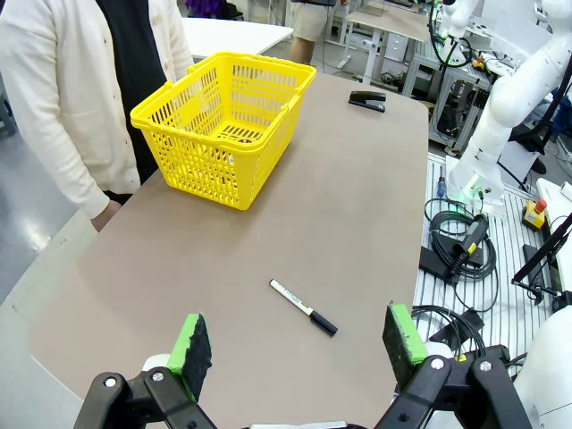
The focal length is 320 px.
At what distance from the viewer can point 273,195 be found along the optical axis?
2.207 ft

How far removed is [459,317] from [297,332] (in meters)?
0.404

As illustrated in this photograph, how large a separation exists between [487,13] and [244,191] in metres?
3.130

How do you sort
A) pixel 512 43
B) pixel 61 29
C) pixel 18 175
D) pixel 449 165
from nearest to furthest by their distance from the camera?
pixel 61 29 → pixel 449 165 → pixel 512 43 → pixel 18 175

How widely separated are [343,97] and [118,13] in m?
0.721

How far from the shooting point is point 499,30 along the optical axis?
65.37 inches

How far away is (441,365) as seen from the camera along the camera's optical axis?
0.086m

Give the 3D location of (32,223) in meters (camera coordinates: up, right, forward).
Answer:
(-0.041, -1.630, 1.642)

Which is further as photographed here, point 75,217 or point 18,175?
point 18,175

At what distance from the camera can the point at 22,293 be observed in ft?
4.378

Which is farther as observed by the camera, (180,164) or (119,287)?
(180,164)

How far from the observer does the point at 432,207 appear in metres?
0.898

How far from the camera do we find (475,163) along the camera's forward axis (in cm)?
87.2

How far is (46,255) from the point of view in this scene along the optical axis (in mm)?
1519

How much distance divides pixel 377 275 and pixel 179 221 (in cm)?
38.8

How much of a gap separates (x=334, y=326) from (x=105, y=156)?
58.2 cm

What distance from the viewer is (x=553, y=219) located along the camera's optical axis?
32.17 inches

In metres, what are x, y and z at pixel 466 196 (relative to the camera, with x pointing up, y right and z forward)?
(0.068, 0.578, 0.918)

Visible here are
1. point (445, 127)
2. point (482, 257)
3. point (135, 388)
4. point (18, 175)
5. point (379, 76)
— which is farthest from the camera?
point (379, 76)

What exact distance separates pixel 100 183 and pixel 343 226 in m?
0.566

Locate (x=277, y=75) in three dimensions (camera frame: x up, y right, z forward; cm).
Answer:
(33.3, -1.6, 71.0)

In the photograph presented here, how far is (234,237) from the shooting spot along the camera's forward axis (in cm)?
59.4

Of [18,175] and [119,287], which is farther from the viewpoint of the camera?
[18,175]
